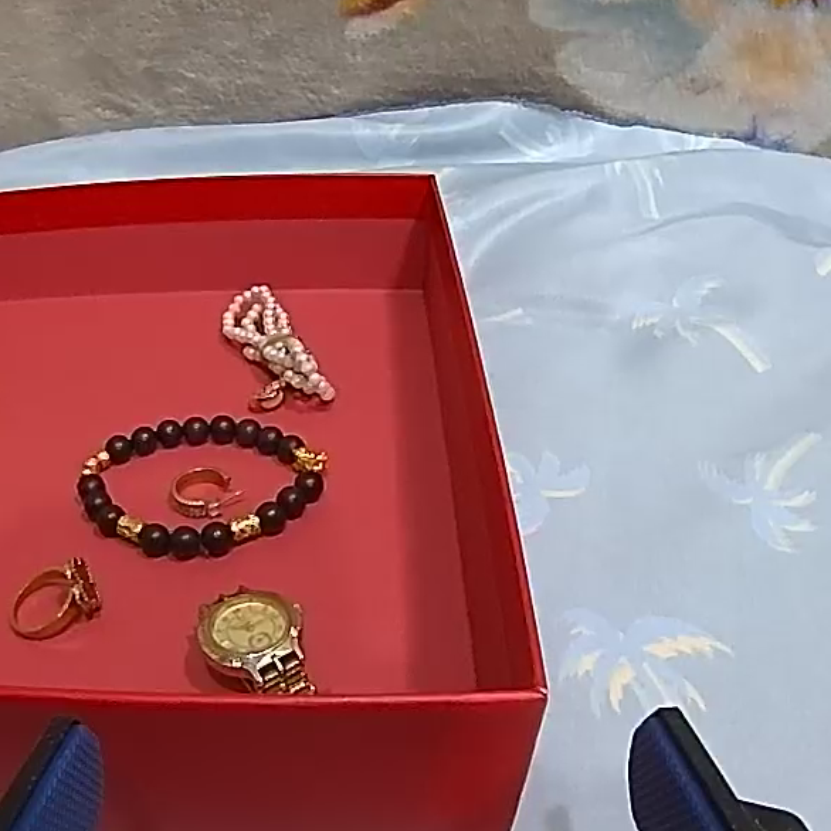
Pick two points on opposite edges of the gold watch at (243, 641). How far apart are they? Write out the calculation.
Physical size ≈ 2.2 cm
Opposite edges: (197, 641), (299, 641)
Size in the image = 299 - 197 = 102 px
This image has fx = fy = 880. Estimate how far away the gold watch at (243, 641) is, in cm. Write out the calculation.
Depth = focal length · physical size / size in the image = 880 · 2.2 / 102 = 19.0 cm
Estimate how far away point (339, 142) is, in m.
0.404
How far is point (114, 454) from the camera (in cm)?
25.1
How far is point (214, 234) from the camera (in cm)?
32.4
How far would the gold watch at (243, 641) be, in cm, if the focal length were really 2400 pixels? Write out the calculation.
Depth = focal length · physical size / size in the image = 2400 · 2.2 / 102 = 51.8 cm
